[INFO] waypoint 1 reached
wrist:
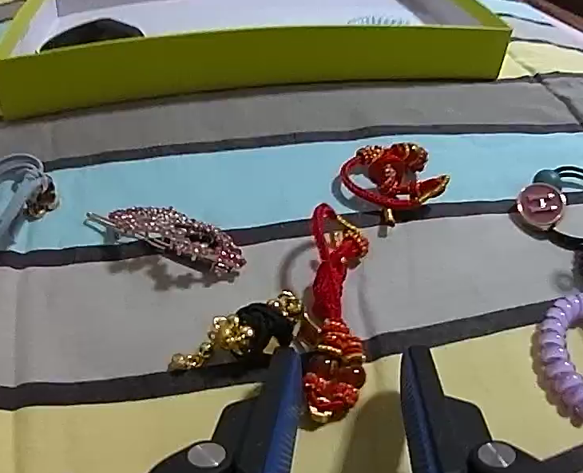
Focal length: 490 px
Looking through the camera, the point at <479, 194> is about 19.0cm away.
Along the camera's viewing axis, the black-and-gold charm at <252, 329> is 13.2cm out.
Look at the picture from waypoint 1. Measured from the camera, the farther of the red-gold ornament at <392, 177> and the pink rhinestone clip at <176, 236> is the red-gold ornament.
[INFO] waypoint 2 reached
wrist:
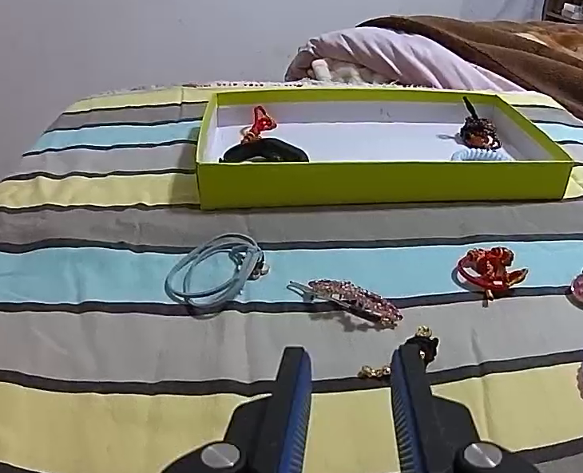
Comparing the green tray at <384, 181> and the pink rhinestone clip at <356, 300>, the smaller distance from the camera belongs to the pink rhinestone clip.
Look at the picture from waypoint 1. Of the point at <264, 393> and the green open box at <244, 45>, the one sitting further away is the green open box at <244, 45>.
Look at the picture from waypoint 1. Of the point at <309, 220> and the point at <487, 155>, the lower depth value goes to the point at <309, 220>.
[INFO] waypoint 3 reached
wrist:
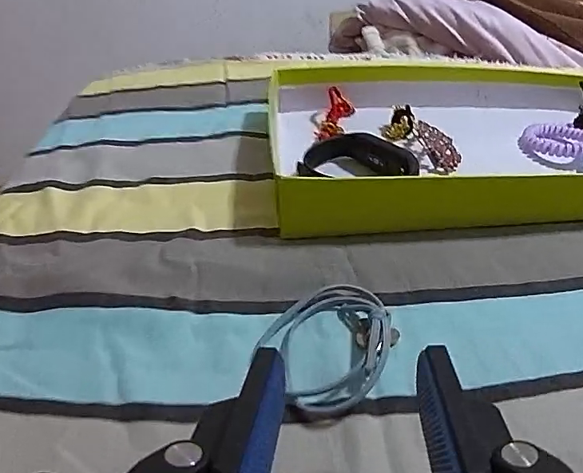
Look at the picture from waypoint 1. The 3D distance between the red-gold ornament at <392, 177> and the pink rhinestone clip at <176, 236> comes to 8.4cm.
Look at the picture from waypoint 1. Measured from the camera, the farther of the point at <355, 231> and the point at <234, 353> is the point at <355, 231>.
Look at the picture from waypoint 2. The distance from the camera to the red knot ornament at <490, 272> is 26.1cm.
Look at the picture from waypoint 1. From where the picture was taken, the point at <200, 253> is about 14.9cm away.
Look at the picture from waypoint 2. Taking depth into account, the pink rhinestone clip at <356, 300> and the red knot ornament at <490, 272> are 7.9cm apart.
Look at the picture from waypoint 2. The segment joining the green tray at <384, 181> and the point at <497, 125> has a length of 20.2cm.
